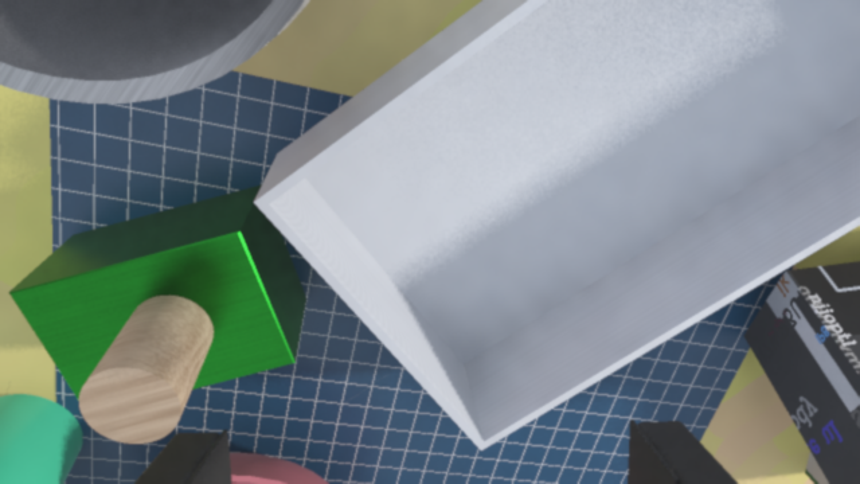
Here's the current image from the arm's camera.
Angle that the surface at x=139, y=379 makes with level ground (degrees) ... 0
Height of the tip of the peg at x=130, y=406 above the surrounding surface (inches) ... 1.4
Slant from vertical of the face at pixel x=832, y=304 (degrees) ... 23
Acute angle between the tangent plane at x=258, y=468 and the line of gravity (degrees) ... 20
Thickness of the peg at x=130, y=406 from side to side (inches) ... 1.0
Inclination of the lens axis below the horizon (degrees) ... 65
